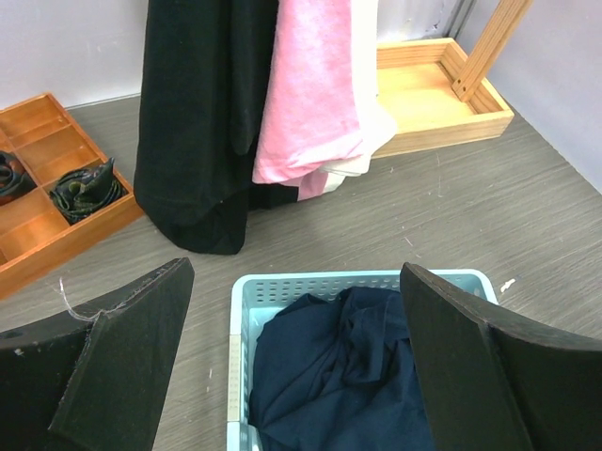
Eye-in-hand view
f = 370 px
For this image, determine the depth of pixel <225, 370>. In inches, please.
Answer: Depth: 16.8 in.
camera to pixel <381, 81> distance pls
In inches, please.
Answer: 28.8 in from the camera.
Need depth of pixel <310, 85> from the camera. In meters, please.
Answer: 0.259 m from the camera.
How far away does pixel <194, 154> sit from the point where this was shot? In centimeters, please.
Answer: Somewhere near 24.5 cm.
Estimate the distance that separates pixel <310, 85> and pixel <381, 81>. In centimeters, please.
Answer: About 53.2 cm, straight-line.
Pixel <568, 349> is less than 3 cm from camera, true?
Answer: no
